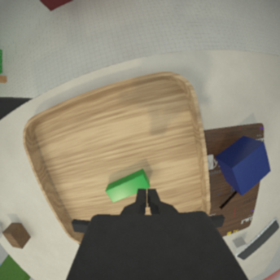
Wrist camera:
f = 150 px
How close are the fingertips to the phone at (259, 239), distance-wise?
38.8 cm.

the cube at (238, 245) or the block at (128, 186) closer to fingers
The block.

